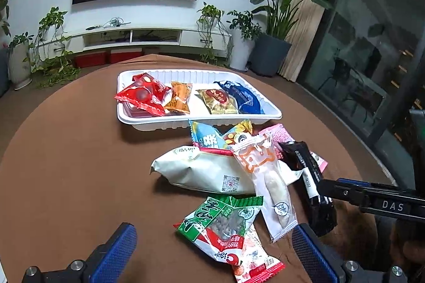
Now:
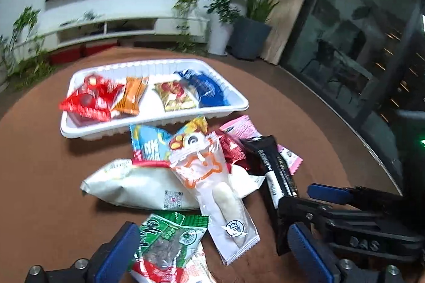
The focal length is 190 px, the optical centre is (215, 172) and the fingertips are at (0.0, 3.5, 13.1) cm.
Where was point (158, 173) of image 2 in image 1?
[220, 160]
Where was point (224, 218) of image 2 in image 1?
[272, 200]
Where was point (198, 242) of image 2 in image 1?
[254, 217]
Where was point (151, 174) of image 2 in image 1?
[214, 160]
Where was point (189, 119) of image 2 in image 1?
[235, 122]
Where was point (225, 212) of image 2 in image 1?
[274, 195]
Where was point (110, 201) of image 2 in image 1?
[172, 182]
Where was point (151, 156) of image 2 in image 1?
[210, 146]
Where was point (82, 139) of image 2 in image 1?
[137, 129]
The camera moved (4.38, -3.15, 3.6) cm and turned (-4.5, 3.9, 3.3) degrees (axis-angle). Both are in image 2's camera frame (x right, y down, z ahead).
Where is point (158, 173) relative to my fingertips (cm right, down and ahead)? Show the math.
Match in image 1: (220, 160)
Lens distortion: small
With the camera's turn undone = (220, 160) rotated by (4.5, -3.9, -3.3) degrees = (206, 145)
Shift in x = 206 - 158 = 48 px
Pixels from centre = 206 - 215 = -9 px
Depth = (focal length * move right - pixels from centre * move ahead) / shift = (190 * 4.38 - (-9) * 3.6) / 48 = (832.2 - (-32.4)) / 48 = 864.6 / 48 = 18.0 cm
Right of the camera = (x - centre x) * depth / focal length = (158 - 215) * 18.0 / 190 = -5.4 cm
Down from the camera = (y - centre y) * depth / focal length = (173 - 172) * 18.0 / 190 = 0.1 cm
From the fingertips = (right, down, depth) - fingertips = (-5.4, 0.1, 18.0) - (0.0, 3.5, 13.1) = (-5.4, -3.4, 4.9) cm
Between the fingers? no
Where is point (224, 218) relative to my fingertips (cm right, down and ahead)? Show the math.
Match in image 1: (272, 200)
Lens distortion: small
With the camera's turn undone = (272, 200) rotated by (4.5, -3.9, -3.3) degrees = (259, 182)
Shift in y = 182 - 218 = -36 px
Pixels from centre = 182 - 172 = 10 px
Depth = (focal length * move down - pixels from centre * move ahead) / shift = (190 * (-3.15) - 10 * 3.6) / (-36) = (-598.5 - 36) / (-36) = -634.5 / (-36) = 17.6 cm
Right of the camera = (x - centre x) * depth / focal length = (224 - 215) * 17.6 / 190 = 0.8 cm
Down from the camera = (y - centre y) * depth / focal length = (218 - 172) * 17.6 / 190 = 4.3 cm
From the fingertips = (right, down, depth) - fingertips = (0.8, 4.3, 17.6) - (0.0, 3.5, 13.1) = (0.8, 0.8, 4.5) cm
Between the fingers? no
